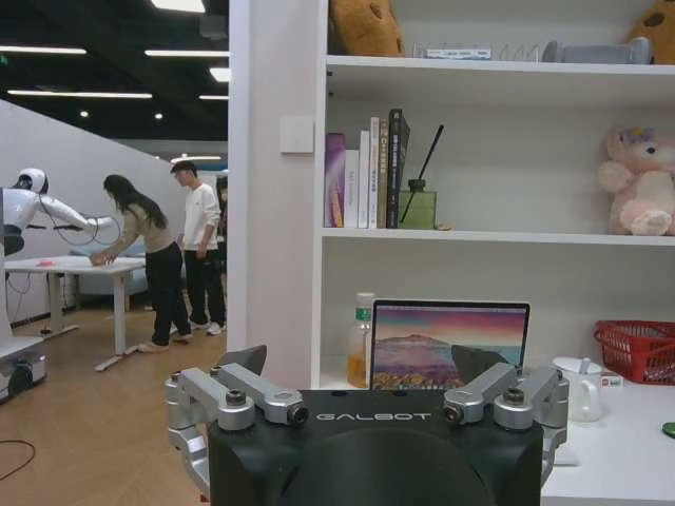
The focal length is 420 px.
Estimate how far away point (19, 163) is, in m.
3.754
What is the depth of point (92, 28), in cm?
502.1
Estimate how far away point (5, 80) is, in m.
5.391
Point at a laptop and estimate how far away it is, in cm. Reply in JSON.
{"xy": [432, 345], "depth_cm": 79.6}
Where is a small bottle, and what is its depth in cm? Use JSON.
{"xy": [360, 334], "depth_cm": 88.8}
